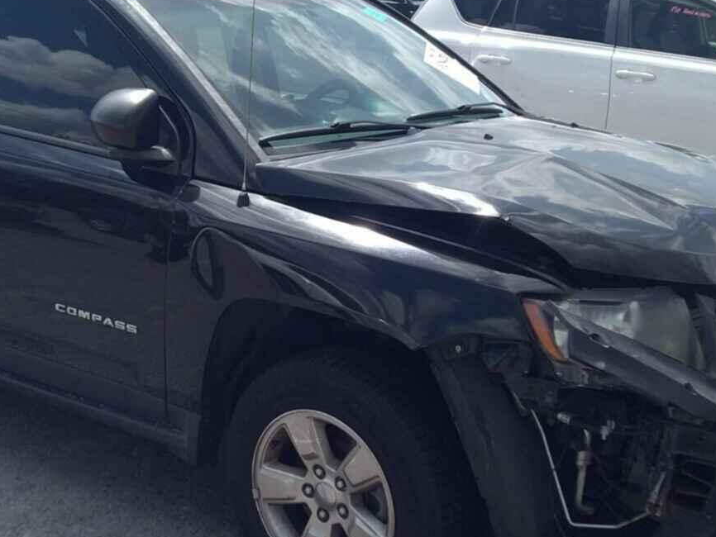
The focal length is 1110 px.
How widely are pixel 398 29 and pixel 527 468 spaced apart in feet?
7.74

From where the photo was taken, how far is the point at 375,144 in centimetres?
359

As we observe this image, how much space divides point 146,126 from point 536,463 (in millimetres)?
1465

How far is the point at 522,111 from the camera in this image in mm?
4568

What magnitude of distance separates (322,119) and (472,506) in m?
1.40

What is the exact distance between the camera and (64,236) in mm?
3634

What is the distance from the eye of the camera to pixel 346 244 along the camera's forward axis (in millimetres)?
3023

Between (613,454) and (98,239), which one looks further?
(98,239)

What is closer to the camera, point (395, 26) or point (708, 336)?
point (708, 336)

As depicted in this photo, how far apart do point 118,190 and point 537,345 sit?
1.49m

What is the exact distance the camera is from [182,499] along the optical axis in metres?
4.03

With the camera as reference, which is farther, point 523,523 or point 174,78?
point 174,78

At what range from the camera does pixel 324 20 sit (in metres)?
4.22

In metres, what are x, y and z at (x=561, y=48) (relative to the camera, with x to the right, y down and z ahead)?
(1.52, -1.65, 8.43)

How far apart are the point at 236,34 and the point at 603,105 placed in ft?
16.4

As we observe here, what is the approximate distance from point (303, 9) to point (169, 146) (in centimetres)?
106

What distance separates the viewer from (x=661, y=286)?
117 inches

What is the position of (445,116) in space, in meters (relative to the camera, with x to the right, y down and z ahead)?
(0.32, -0.56, 4.08)

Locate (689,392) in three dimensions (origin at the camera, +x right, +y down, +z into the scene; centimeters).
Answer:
(79, 29, 270)

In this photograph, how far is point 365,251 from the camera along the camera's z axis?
9.79ft

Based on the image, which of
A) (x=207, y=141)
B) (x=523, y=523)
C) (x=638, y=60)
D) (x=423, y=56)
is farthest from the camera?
(x=638, y=60)

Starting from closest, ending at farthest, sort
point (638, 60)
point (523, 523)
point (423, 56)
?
point (523, 523), point (423, 56), point (638, 60)

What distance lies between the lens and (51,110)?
3.75 metres
